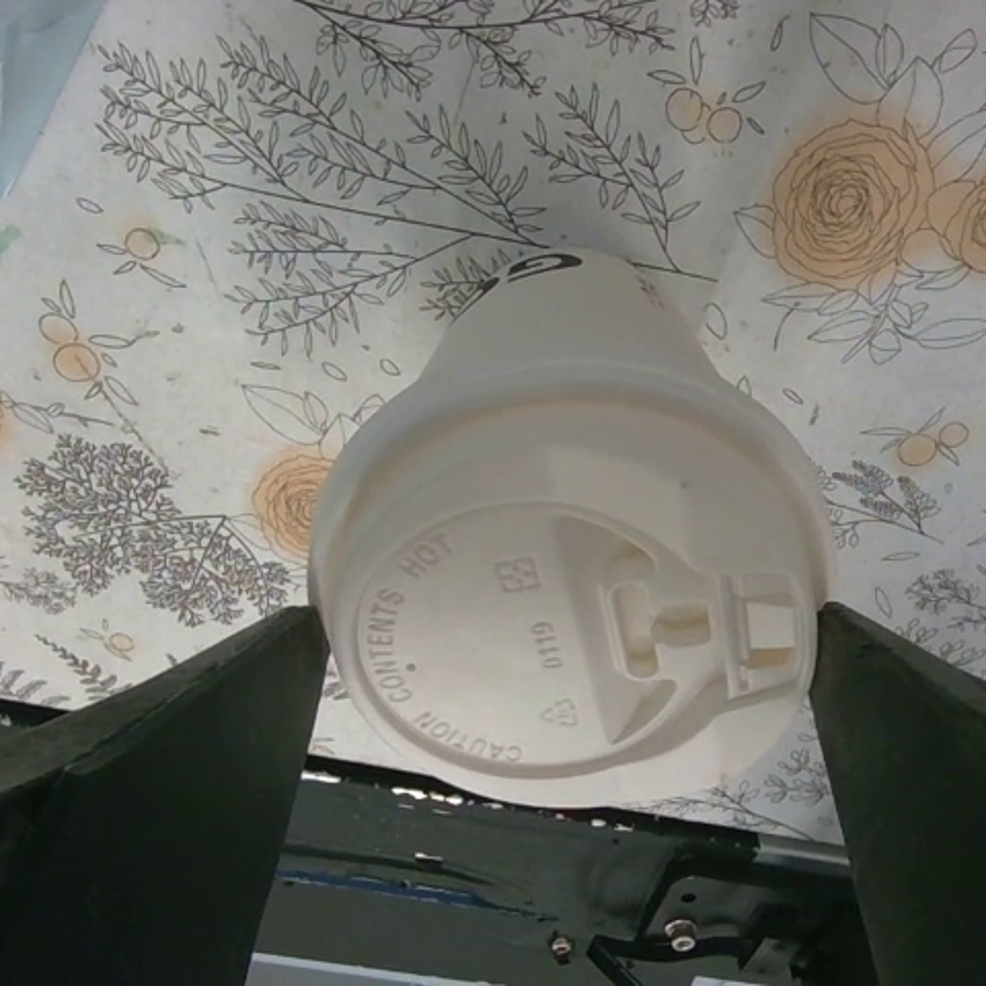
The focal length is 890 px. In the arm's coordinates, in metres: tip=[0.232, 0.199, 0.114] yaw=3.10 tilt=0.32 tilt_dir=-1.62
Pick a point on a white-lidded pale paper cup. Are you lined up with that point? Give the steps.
White-lidded pale paper cup: pixel (572, 565)
Going straight down, the gripper lands at: (560, 612)
Error right in the image ≈ 0.002 m
Error up in the image ≈ 0.019 m
Image right, in the arm's axes = (cos(yaw), sin(yaw)) = (cos(3.10), sin(3.10)) = (-0.999, 0.042)
Image up, in the arm's axes = (-sin(yaw), cos(yaw)) = (-0.042, -0.999)
Move = error right · image right + error up · image up = 0.002 · (-0.999, 0.042) + 0.019 · (-0.042, -0.999) = (-0.003, -0.019) m
Goal = tip + move = (0.232, 0.199) + (-0.003, -0.019) = (0.229, 0.180) m
Distance to move = √((-0.003)² + (-0.019)²) = 0.019 m
Lined up (within 0.02 m)? 0.019 < 0.02, so yes
